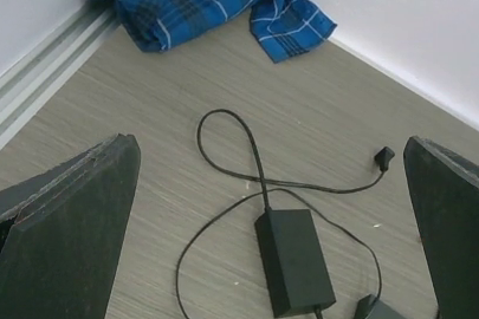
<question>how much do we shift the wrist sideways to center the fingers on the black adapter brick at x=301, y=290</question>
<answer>Roughly 0.022 m to the right.</answer>
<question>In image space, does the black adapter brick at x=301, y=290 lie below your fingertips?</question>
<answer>Yes.</answer>
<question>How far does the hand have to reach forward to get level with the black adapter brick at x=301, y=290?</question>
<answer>Around 0.063 m forward.</answer>
